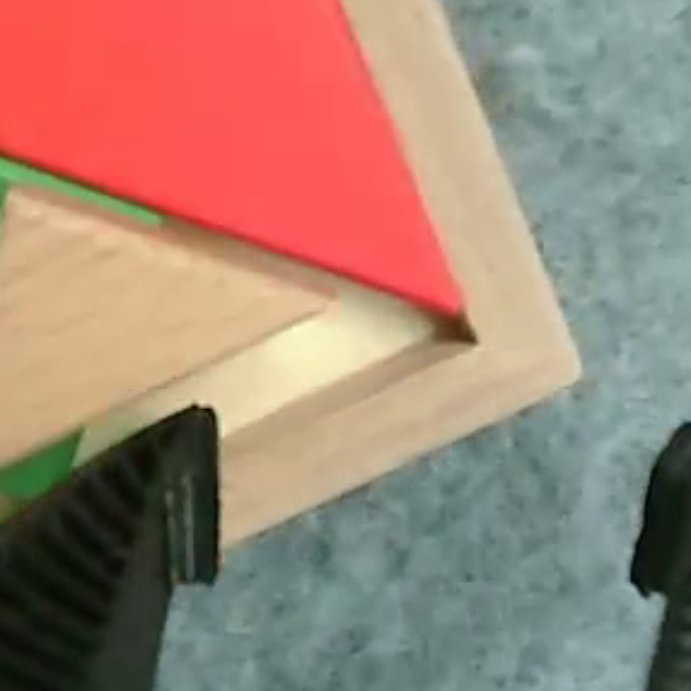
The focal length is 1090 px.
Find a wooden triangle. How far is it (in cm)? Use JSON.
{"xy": [95, 308], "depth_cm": 11.4}
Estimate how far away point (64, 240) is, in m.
0.112
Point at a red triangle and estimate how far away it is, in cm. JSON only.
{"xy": [114, 15], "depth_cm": 11.1}
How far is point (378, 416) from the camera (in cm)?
12.4
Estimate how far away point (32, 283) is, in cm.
11.3
